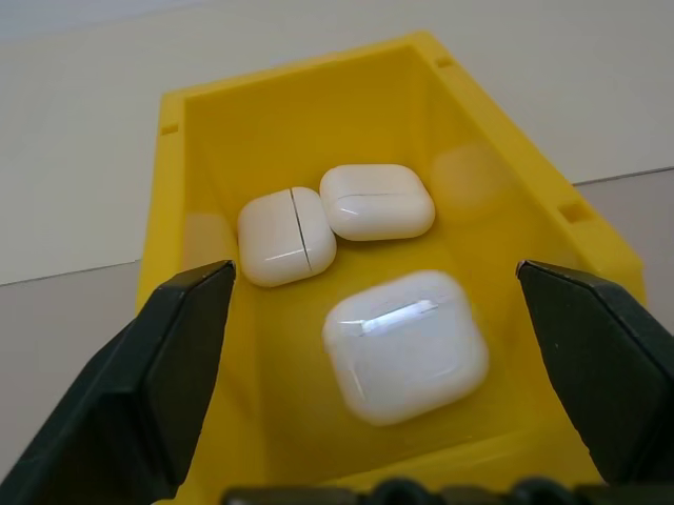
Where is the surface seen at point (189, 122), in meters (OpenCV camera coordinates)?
(-0.060, -0.054, 0.167)

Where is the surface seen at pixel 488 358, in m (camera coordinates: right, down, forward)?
(0.052, 0.036, 0.143)

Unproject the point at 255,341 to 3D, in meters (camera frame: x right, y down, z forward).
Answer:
(-0.034, 0.036, 0.170)

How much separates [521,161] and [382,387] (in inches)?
3.25

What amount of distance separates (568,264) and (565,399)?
1.44 inches

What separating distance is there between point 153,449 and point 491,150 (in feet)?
0.39

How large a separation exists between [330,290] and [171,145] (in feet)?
0.29

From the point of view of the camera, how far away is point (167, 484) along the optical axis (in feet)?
0.22

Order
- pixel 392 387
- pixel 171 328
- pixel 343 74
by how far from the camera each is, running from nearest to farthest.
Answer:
pixel 171 328 → pixel 392 387 → pixel 343 74

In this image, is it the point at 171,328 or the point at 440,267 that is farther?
the point at 440,267

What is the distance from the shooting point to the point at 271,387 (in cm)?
15.9

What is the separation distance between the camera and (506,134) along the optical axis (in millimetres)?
128

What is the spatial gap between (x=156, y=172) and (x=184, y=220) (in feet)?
0.09

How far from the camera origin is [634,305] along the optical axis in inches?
2.77

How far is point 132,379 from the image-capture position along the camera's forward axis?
0.190ft

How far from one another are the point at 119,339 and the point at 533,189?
10.4 cm

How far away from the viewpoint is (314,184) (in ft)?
0.68

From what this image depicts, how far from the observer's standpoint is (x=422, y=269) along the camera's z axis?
18.6cm

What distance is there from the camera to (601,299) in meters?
0.07

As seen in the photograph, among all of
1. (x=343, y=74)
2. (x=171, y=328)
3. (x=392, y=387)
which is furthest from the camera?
(x=343, y=74)

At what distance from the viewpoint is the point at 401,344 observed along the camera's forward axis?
141mm

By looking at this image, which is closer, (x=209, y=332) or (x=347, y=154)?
(x=209, y=332)
